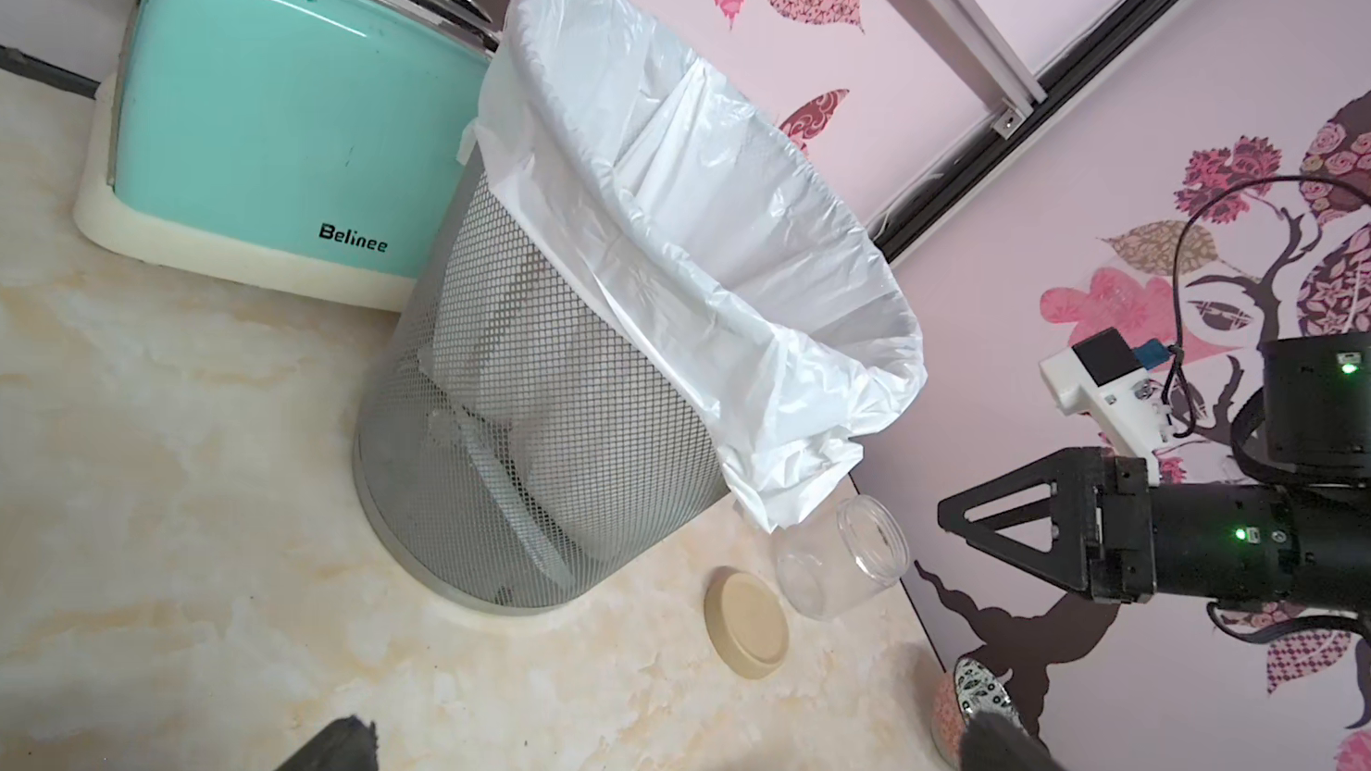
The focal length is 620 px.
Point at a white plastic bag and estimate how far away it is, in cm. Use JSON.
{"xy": [676, 206], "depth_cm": 43.1}
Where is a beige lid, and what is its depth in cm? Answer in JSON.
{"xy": [743, 615], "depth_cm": 53.6}
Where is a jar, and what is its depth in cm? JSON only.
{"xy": [842, 553], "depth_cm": 57.5}
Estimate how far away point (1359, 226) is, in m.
0.570
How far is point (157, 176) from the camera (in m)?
0.351
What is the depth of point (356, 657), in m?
0.348
